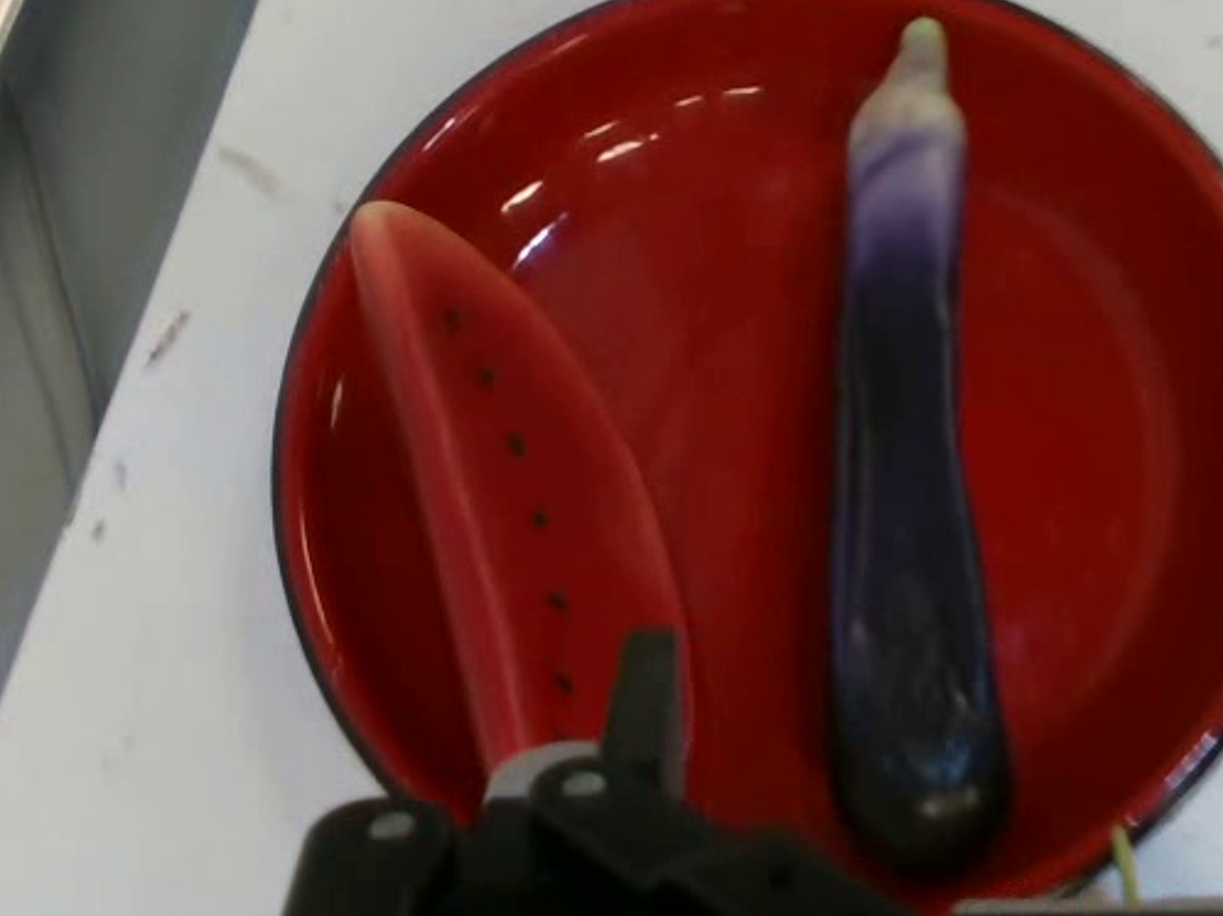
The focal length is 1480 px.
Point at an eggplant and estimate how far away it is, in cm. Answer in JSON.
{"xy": [909, 531], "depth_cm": 32.8}
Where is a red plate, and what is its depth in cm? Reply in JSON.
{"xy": [1121, 381], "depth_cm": 36.7}
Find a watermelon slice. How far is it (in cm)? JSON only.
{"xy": [502, 531], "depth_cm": 30.6}
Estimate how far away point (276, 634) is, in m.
0.380
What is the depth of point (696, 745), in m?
0.351
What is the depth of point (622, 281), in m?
0.394
